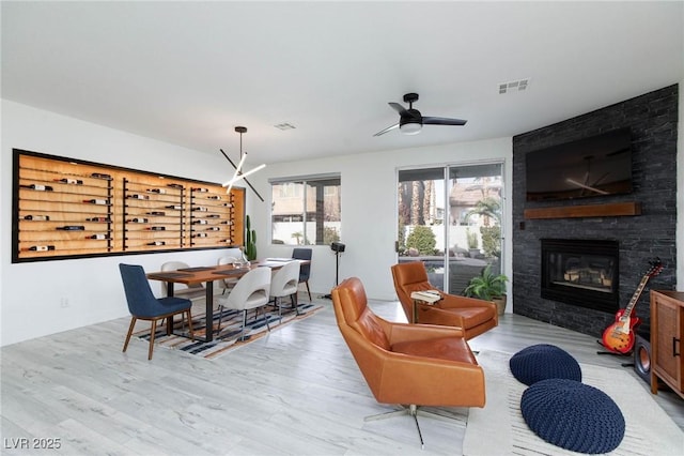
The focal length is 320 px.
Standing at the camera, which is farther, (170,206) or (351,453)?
(170,206)

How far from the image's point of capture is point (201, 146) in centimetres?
562

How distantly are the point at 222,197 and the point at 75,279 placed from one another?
2986 millimetres

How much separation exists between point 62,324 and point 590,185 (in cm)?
691

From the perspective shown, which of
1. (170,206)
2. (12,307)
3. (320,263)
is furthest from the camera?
(320,263)

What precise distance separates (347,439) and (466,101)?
3523 mm

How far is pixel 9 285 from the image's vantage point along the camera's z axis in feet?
11.9

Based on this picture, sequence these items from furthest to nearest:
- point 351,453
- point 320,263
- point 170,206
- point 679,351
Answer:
point 320,263, point 170,206, point 679,351, point 351,453

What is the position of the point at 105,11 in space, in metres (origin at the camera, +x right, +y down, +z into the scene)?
(-1.60, -1.46, 2.13)

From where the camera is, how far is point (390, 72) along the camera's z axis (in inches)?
116

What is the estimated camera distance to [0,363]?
10.1ft

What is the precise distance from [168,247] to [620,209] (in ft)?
21.3

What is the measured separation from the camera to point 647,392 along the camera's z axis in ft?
8.35

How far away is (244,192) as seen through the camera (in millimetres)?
7242

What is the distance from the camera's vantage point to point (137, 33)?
2375 millimetres

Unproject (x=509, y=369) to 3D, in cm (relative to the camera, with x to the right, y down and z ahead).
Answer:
(156, 132, 295)

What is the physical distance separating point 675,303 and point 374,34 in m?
2.95

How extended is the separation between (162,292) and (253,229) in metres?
3.33

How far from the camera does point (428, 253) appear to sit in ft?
18.7

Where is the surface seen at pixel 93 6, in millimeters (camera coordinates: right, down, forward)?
(-1649, -1465, 2092)

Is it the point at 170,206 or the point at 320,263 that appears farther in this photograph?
the point at 320,263

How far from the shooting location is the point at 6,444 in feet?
6.38

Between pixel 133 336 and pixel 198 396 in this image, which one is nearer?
pixel 198 396
